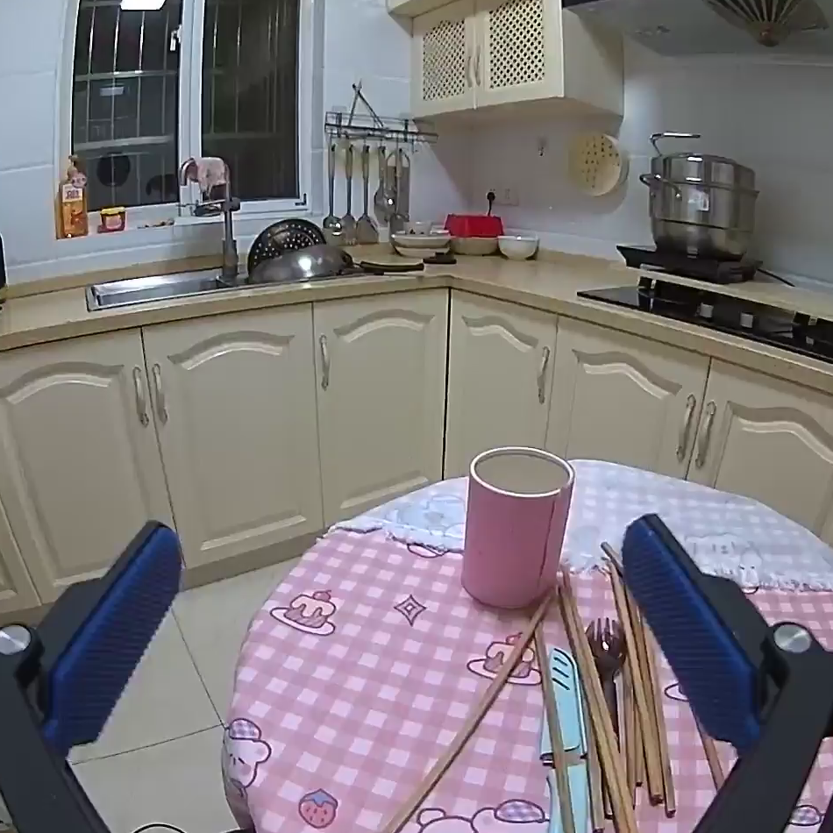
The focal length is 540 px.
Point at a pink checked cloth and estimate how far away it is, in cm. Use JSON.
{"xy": [367, 658], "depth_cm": 34.9}
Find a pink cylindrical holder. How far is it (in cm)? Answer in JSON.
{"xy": [509, 503], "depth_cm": 37.2}
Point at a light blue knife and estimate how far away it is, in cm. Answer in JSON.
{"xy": [562, 673], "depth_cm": 32.4}
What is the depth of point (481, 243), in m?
1.97
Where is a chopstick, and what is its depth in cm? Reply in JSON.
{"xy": [402, 815], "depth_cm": 22.3}
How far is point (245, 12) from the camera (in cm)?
156.0
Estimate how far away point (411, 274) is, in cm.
146.6
